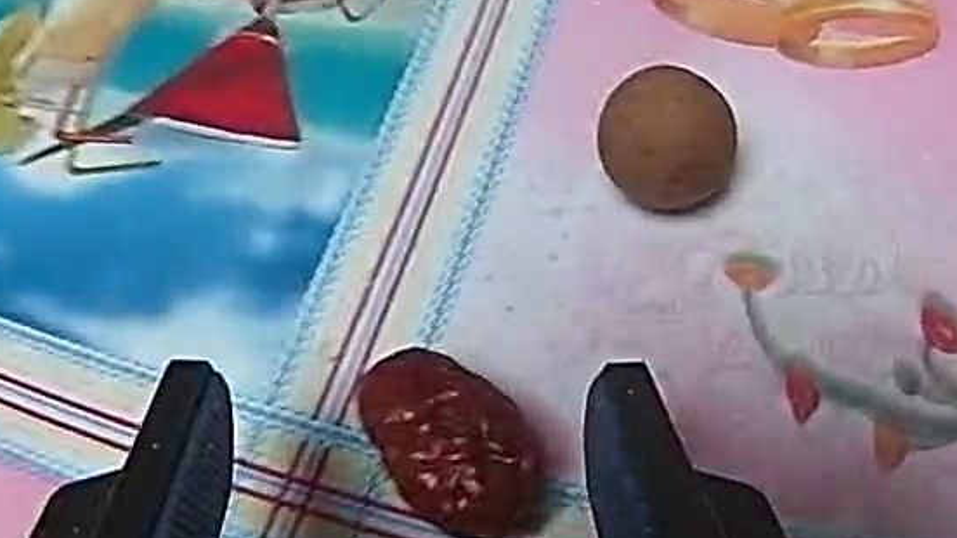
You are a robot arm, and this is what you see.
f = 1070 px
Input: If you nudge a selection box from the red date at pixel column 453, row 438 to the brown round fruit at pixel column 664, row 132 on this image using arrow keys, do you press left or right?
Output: Right
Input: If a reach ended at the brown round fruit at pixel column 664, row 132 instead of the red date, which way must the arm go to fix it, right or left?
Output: Left
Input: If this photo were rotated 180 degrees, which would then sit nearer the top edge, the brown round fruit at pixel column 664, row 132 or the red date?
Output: The red date
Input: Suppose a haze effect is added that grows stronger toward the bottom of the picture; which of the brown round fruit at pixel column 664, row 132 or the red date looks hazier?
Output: The red date
